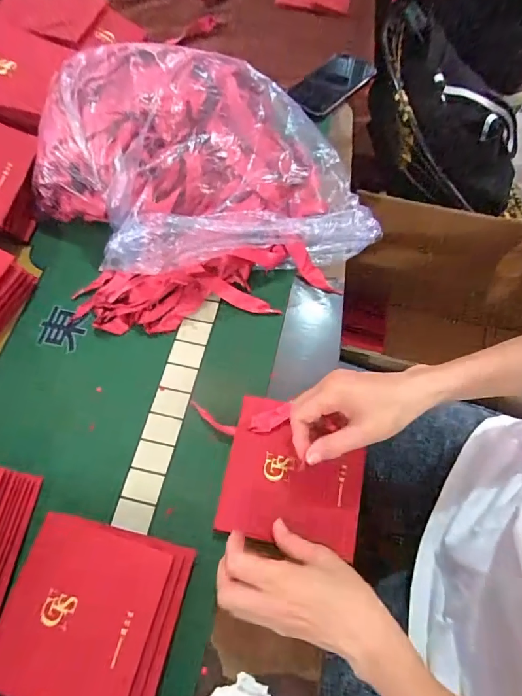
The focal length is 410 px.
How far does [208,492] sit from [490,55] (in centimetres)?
103.6

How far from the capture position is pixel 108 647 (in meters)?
0.35

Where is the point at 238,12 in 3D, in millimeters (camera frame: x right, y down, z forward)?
(-43, -647, 795)

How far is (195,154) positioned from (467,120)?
1.685 feet

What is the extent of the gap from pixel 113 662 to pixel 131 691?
1.03 inches

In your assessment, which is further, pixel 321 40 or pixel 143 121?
pixel 321 40

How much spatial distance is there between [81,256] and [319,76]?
0.45 meters

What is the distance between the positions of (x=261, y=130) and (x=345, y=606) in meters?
0.53

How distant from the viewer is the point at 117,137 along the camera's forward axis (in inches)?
17.56

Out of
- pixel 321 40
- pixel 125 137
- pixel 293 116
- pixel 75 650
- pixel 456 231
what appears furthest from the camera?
pixel 321 40

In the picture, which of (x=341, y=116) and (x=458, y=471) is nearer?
(x=458, y=471)

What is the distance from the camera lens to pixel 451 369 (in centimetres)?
37.7

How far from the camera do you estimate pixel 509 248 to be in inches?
29.52

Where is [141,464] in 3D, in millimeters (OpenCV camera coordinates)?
(-129, 126, 447)

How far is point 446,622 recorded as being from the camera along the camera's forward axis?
1.449ft

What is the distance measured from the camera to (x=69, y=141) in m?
0.48

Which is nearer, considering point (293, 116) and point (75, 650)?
point (75, 650)

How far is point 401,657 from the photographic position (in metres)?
0.31

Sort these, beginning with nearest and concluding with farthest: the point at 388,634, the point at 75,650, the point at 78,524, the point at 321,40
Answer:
the point at 388,634, the point at 75,650, the point at 78,524, the point at 321,40

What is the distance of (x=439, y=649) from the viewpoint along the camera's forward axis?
42.9cm

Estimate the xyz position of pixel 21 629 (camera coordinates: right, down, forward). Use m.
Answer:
(-0.209, 0.246, 0.360)

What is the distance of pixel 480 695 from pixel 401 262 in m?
0.69

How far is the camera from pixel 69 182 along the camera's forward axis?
0.52 meters
